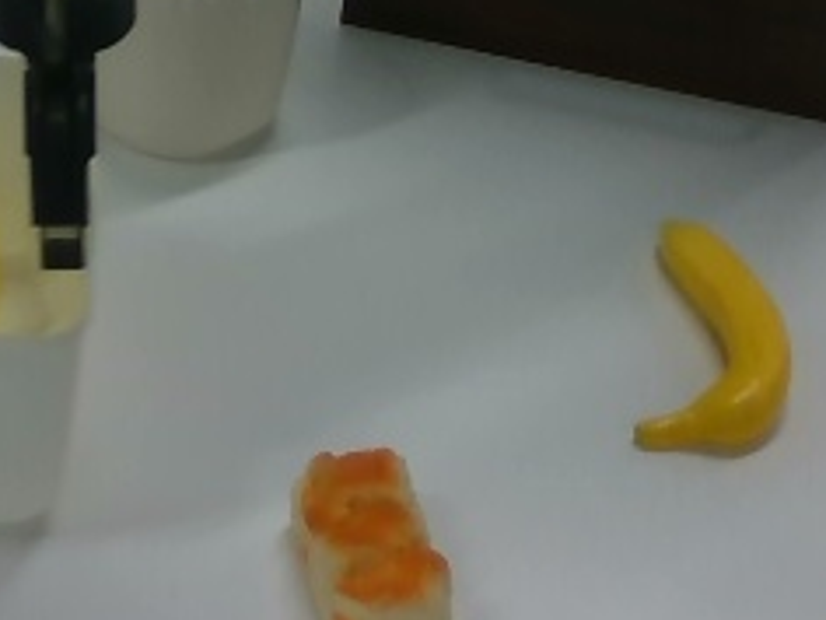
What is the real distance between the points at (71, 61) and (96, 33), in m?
0.02
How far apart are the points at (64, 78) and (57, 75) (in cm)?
0.4
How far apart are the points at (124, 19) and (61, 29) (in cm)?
3.3
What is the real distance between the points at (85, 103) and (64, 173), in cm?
4.7
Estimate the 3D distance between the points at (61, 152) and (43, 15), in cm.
6.2
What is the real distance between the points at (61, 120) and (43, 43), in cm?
3.7
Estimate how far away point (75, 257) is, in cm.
102.1
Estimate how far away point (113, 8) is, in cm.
97.2
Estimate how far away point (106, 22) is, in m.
0.97
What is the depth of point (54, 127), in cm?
96.2
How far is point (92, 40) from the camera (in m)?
0.97
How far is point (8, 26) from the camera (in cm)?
97.3
